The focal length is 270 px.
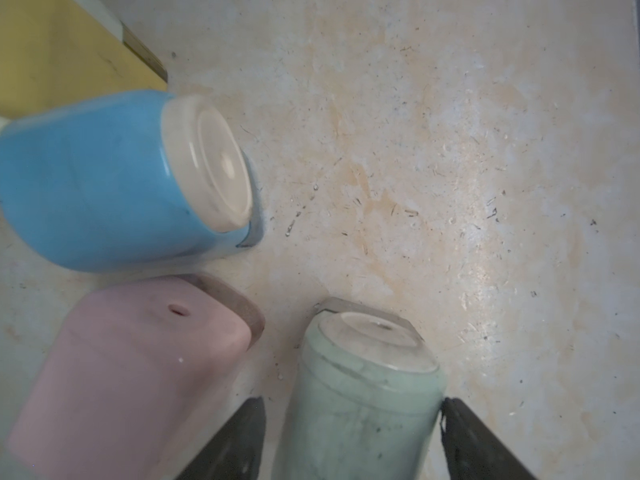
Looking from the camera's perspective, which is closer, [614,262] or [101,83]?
[101,83]

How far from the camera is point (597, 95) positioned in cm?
15.1

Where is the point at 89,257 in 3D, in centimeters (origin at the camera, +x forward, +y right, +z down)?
(10.1, -7.9, 0.6)

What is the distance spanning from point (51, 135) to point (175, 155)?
40 millimetres

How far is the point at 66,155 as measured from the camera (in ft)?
0.305

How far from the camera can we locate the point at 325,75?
167mm

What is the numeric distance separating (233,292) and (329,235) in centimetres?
6.7

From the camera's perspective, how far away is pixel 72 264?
0.338 ft

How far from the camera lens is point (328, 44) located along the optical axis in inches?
6.59

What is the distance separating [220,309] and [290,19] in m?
0.162

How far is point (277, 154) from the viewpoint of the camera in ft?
0.554

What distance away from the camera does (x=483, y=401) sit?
15.3 centimetres

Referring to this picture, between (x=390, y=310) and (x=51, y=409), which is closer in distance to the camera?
(x=51, y=409)

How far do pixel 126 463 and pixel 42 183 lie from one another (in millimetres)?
90

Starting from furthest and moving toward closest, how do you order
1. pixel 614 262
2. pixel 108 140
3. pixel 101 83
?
pixel 614 262 > pixel 101 83 > pixel 108 140

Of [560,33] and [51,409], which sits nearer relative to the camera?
[51,409]

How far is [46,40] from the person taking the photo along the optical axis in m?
0.108

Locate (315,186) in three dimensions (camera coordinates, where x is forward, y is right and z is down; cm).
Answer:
(16.6, -0.2, -3.0)

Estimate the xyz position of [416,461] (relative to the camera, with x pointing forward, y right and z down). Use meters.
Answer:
(0.081, 0.031, 0.067)

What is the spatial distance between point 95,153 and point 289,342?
0.123 m

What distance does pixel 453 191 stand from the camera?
0.158 m

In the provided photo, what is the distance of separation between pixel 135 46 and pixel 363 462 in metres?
0.193

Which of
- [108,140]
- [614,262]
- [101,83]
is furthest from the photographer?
[614,262]
